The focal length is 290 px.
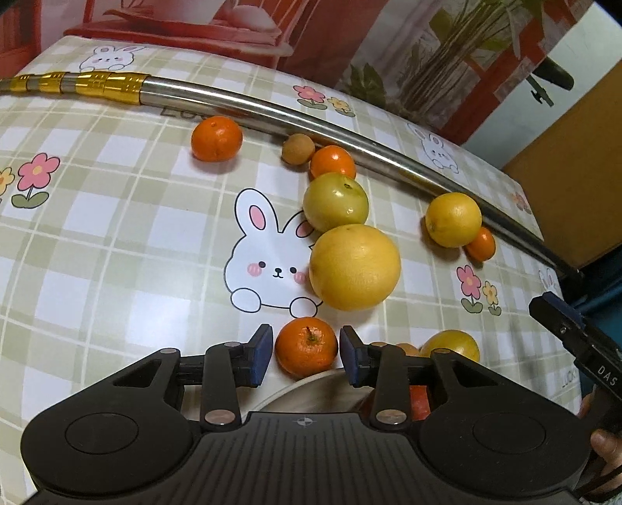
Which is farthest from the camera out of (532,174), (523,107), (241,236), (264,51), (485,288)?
(523,107)

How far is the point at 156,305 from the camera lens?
0.496ft

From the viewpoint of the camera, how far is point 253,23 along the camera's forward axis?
1.255ft

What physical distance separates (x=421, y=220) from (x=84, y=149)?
1.049 feet

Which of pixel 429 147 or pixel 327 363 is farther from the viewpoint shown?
pixel 429 147

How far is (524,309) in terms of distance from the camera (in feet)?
0.997

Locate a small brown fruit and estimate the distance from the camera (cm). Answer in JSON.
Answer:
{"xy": [298, 148], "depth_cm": 22.6}

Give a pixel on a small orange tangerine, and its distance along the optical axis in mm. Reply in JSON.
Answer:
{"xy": [306, 347], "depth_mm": 150}

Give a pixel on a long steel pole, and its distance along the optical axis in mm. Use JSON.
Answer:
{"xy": [303, 126], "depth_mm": 236}

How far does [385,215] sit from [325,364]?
0.161 meters

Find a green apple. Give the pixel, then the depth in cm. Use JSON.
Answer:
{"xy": [335, 201], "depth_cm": 18.8}

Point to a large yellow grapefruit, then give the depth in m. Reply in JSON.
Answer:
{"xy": [354, 266], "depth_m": 0.159}

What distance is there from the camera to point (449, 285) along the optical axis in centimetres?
25.7

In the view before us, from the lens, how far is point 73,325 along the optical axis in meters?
0.124

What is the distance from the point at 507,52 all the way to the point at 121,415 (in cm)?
77.7

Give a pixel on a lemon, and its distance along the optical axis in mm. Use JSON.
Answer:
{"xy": [452, 220], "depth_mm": 238}

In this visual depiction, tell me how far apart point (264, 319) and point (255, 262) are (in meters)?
0.038

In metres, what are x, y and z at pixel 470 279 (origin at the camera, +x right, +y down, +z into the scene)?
(0.178, 0.020, 0.276)

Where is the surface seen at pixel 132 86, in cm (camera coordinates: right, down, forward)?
(-15.2, -15.4, 18.6)

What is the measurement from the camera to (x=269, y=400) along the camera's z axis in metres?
0.128

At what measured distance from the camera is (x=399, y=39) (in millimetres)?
418

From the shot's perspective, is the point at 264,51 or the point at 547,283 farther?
the point at 264,51

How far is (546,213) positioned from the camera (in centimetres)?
47.8
